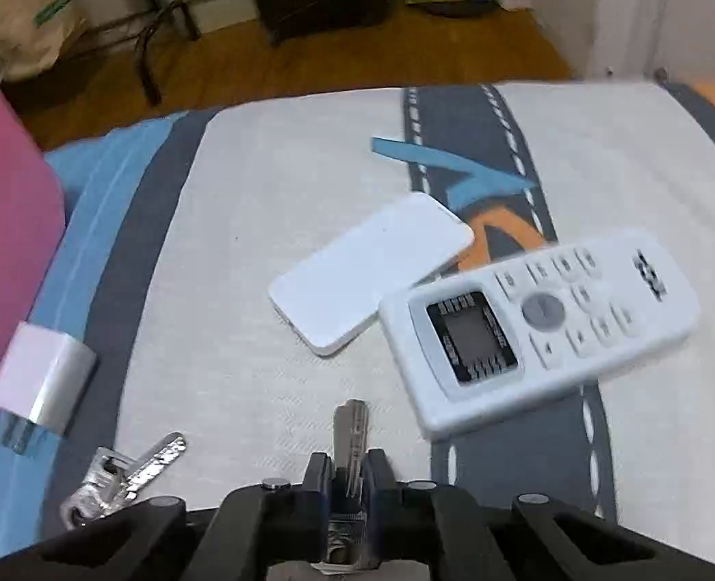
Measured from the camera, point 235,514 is 0.081 meters away.
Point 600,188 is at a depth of 0.222 meters.
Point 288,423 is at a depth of 0.177 meters.
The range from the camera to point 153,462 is 0.173 meters.
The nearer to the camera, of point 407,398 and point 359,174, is point 407,398.
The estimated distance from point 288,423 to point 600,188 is 0.178 meters.
